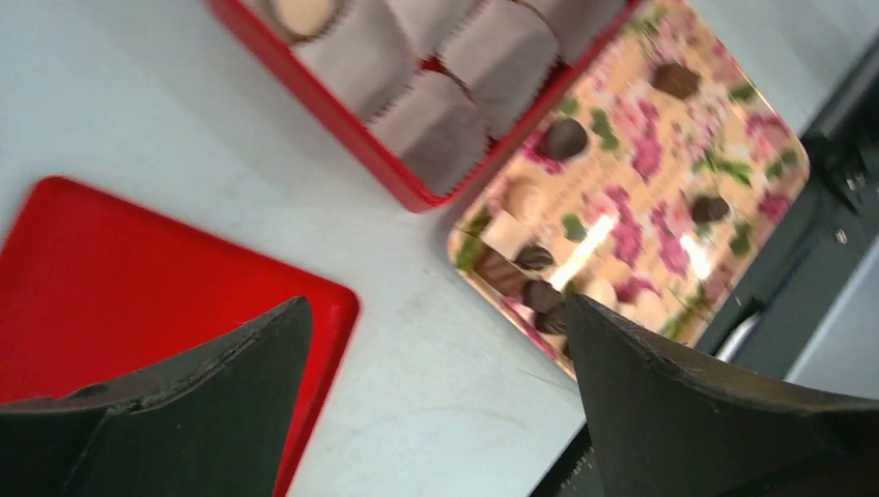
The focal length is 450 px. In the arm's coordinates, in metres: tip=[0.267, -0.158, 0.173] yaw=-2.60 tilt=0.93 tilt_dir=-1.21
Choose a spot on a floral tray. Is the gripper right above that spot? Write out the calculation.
Floral tray: pixel (577, 225)
Where the gripper would land: (380, 281)
Offset right in the picture ≈ 0.153 m
Offset up in the picture ≈ 0.042 m
Picture right, in the arm's axes = (cos(yaw), sin(yaw)) = (cos(-2.60), sin(-2.60)) = (-0.857, -0.516)
Picture up, in the arm's axes = (-sin(yaw), cos(yaw)) = (0.516, -0.857)
Move = offset right * picture right + offset up * picture up = 0.153 * (-0.857, -0.516) + 0.042 * (0.516, -0.857) = (-0.109, -0.115) m
New position = tip + move = (0.267, -0.158) + (-0.109, -0.115) = (0.158, -0.273) m
Distance to move = sqrt((-0.109)^2 + (-0.115)^2) = 0.158 m
Lined up (within 0.02 m)? 0.158 >= 0.02, so no
